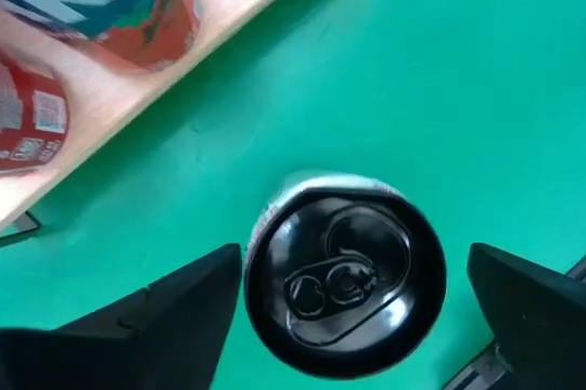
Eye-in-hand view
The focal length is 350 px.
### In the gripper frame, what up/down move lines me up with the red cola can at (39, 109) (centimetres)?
up: 4.0cm

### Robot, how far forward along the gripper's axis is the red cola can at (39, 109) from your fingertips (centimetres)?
6.1cm

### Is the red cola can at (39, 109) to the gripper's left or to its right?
left

